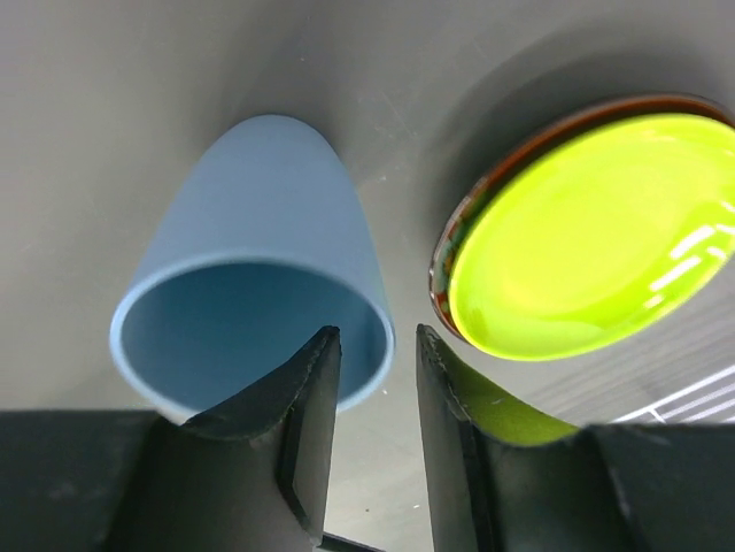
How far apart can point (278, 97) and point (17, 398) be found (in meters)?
0.283

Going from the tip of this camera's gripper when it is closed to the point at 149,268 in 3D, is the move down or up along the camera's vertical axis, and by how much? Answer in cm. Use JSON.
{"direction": "up", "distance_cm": 2.1}

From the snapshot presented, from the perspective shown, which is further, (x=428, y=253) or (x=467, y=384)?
(x=428, y=253)

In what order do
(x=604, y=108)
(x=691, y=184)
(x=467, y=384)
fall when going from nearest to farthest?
(x=467, y=384) → (x=604, y=108) → (x=691, y=184)

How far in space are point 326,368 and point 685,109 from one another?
0.169 metres

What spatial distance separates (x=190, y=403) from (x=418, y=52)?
15.2 centimetres

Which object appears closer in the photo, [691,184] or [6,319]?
[691,184]

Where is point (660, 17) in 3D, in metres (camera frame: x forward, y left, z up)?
(0.174, -0.112, 0.101)

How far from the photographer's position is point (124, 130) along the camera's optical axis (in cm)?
18.4

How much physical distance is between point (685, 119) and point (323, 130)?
143mm

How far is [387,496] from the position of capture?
49.1 centimetres

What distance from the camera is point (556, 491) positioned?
0.034 meters

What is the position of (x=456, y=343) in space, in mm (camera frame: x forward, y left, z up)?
(307, -57, -45)

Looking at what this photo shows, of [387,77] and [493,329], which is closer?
[387,77]

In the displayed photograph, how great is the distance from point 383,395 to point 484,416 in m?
0.279

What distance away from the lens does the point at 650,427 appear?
3.3cm

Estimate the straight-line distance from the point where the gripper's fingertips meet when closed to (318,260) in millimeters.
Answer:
50

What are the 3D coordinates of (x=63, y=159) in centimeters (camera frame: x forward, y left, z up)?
(19.0, 13.3, 5.0)

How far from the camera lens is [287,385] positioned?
93 millimetres

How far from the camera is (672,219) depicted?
0.223m

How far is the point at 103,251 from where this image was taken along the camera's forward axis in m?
0.225

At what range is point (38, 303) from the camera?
0.803 feet

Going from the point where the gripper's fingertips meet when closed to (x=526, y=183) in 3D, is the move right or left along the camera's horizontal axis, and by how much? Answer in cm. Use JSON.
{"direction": "right", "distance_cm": 6.0}

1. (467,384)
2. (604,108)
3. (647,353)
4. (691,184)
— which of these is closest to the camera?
(467,384)

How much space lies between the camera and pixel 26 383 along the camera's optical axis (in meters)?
0.291

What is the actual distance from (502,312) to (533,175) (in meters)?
0.098

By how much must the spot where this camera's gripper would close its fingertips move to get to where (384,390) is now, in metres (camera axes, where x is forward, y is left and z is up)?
(0.191, -0.007, -0.067)
